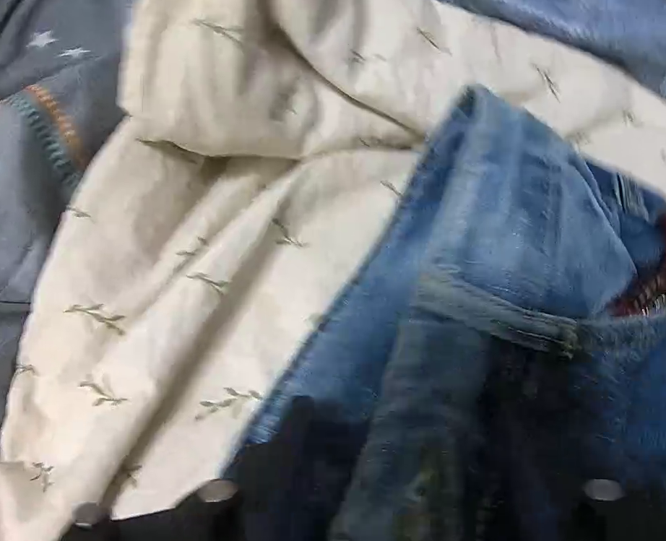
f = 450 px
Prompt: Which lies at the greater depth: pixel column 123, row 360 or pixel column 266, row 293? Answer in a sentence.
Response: Pixel column 266, row 293 is the farther one.

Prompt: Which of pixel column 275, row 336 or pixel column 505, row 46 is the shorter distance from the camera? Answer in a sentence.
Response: Pretty sure it's pixel column 275, row 336.

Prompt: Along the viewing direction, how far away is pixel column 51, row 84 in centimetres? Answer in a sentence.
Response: It's 15.1 cm away.

